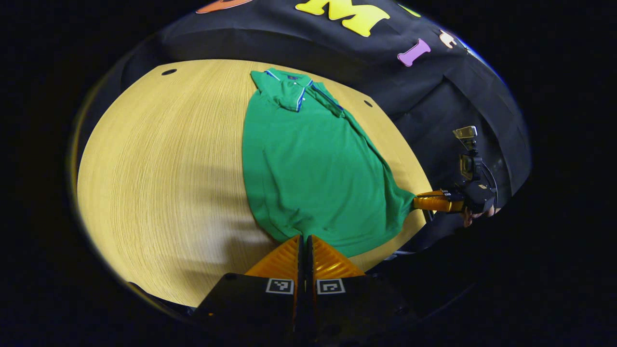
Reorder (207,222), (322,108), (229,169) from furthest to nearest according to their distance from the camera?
(322,108) > (229,169) > (207,222)

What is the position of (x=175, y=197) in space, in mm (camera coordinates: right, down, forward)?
(-143, 26, 120)

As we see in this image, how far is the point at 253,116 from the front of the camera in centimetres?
23.0

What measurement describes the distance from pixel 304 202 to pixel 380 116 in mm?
585

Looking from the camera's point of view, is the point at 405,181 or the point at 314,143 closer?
the point at 314,143

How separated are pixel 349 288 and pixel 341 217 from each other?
15.0cm

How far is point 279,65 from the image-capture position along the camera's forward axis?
1.480 feet

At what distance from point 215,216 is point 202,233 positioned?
2.7 centimetres

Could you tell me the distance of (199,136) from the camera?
17.0 centimetres

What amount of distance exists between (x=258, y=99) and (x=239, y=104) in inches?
1.63

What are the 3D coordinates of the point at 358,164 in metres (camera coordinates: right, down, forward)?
(0.098, -0.026, 0.282)

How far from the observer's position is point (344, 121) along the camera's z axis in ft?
1.162

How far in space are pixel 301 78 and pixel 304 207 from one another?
472 millimetres

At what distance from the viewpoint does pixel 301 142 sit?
9.65 inches

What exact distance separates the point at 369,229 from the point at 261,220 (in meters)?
0.160

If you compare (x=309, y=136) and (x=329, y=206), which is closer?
(x=329, y=206)

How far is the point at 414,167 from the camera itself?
0.440m

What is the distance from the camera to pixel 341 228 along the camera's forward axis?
19.3cm

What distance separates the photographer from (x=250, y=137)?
206 mm

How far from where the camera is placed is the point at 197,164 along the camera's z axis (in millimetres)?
152

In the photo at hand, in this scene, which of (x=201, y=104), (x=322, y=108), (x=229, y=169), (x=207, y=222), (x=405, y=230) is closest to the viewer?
(x=207, y=222)

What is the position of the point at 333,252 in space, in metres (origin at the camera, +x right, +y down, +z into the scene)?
(0.020, 0.068, 0.107)

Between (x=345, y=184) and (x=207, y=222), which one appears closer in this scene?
(x=207, y=222)
